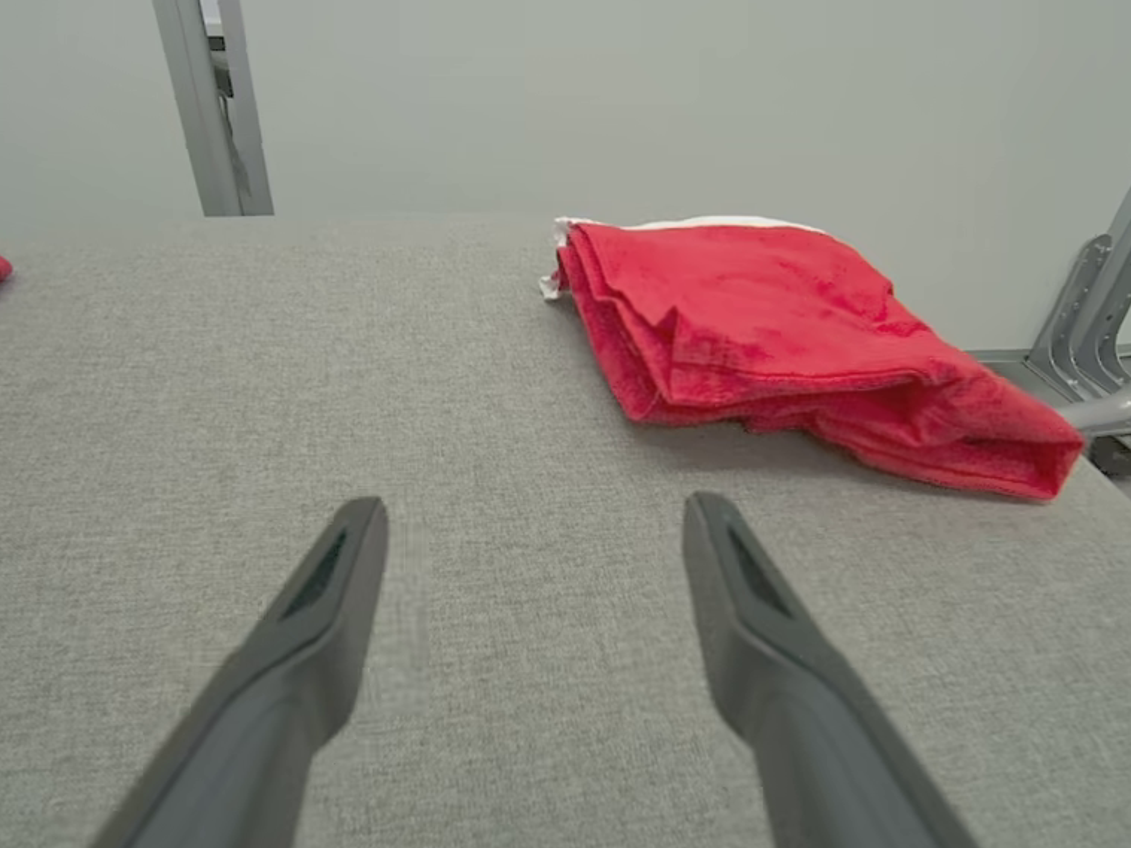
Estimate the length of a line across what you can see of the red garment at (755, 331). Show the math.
True size ~ 15.6 cm
Endpoints: (571, 292), (1013, 386)
Size in the image = sqrt((1013 - 571)**2 + (386 - 292)**2) = 452 px
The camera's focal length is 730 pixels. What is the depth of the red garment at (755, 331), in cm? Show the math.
Depth = focal length * true size / size in the image = 730 * 15.6 / 452 = 25.2 cm
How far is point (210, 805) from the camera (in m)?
0.06
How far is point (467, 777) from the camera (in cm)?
16.9
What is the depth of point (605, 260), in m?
0.28
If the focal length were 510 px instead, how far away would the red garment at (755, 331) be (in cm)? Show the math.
Depth = focal length * true size / size in the image = 510 * 15.6 / 452 = 17.6 cm
